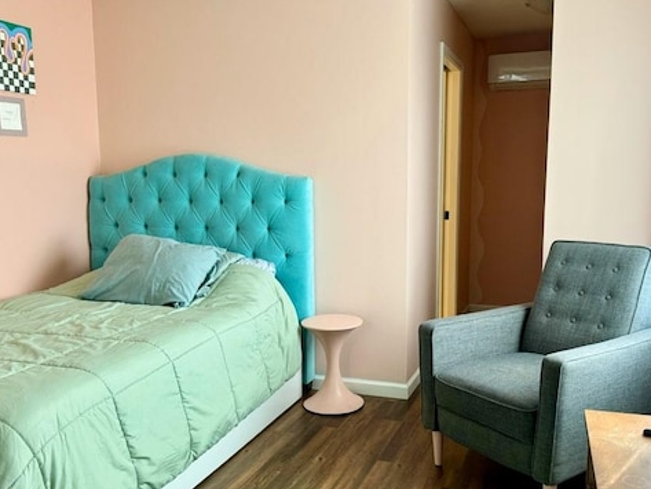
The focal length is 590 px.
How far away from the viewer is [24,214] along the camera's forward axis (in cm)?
321

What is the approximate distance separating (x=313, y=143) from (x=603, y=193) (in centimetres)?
150

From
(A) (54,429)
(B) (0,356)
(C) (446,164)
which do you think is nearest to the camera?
(A) (54,429)

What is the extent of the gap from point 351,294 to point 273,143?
0.94 m

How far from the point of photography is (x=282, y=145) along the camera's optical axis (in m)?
3.27

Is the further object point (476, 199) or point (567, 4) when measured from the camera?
point (476, 199)

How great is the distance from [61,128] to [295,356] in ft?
6.03

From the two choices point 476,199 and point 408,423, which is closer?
point 408,423

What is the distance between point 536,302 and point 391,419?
0.94m

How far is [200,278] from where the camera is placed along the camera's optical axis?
9.37 ft

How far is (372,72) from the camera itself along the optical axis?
306 centimetres

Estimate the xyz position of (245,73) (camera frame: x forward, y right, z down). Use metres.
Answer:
(3.30, -0.44, -0.94)

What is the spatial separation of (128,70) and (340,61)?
1316mm

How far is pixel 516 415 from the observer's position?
2.03 m

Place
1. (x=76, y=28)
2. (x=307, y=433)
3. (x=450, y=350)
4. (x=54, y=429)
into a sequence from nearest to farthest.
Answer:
(x=54, y=429) < (x=450, y=350) < (x=307, y=433) < (x=76, y=28)

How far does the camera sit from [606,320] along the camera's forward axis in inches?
92.7

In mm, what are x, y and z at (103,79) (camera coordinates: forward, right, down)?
(3621, -1323, -989)

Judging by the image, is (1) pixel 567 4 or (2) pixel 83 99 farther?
(2) pixel 83 99

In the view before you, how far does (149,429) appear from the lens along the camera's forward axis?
6.42ft

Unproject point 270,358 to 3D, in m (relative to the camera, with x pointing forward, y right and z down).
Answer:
(2.76, -0.25, 0.53)

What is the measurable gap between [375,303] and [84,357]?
162 cm

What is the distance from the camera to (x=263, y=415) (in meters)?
2.84

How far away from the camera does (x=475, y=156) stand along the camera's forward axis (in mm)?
4898
